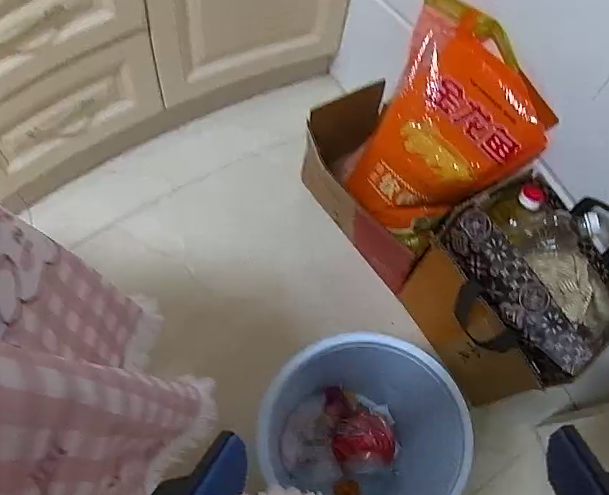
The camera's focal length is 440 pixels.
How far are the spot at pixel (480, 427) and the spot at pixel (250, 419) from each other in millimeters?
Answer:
411 mm
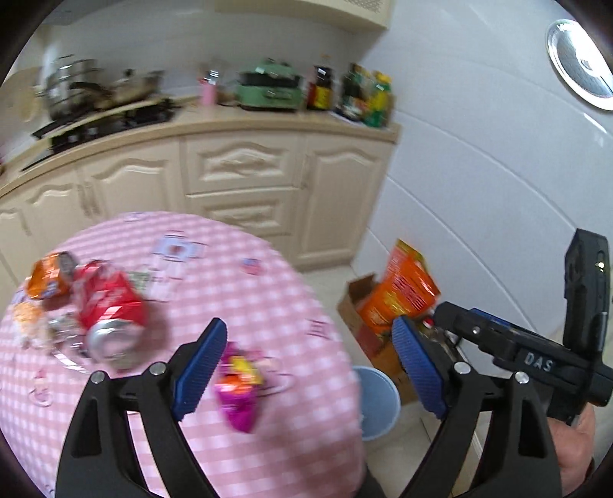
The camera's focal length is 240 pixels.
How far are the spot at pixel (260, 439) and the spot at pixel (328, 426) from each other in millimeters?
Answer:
61 mm
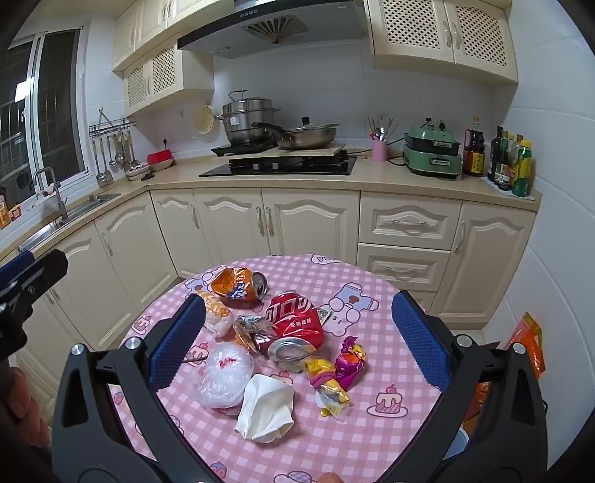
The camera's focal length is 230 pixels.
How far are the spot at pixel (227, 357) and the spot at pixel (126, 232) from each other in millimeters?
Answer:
1191 mm
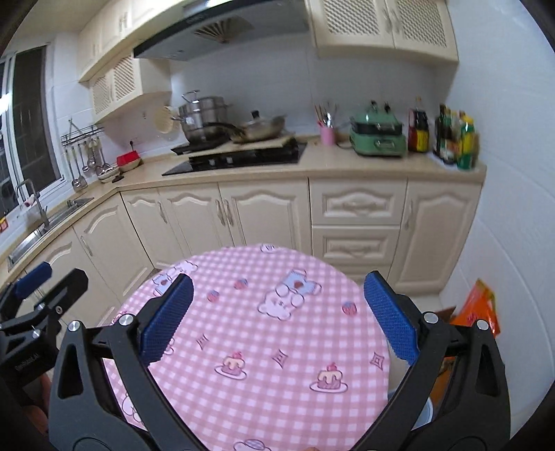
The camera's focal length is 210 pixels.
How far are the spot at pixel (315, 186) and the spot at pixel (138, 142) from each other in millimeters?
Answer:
1663 mm
